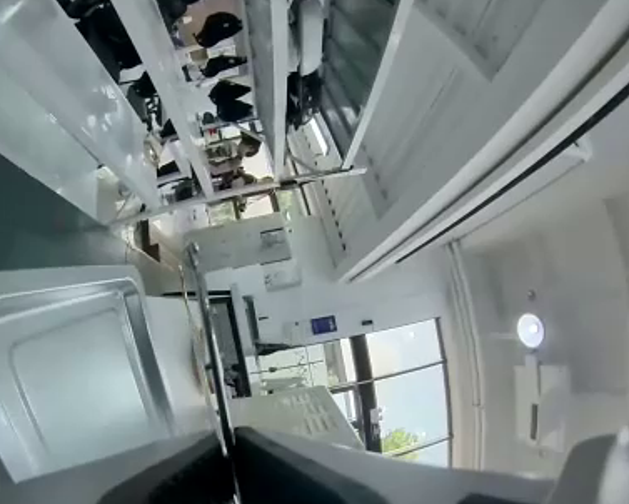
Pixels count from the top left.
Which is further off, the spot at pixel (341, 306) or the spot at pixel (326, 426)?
spot at pixel (341, 306)

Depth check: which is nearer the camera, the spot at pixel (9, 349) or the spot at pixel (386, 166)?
spot at pixel (9, 349)

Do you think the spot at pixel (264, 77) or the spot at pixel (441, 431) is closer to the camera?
spot at pixel (264, 77)

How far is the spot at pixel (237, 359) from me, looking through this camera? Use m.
1.45

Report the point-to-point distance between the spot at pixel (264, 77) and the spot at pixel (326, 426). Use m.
1.37

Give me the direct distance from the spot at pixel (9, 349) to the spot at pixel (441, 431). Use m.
6.28

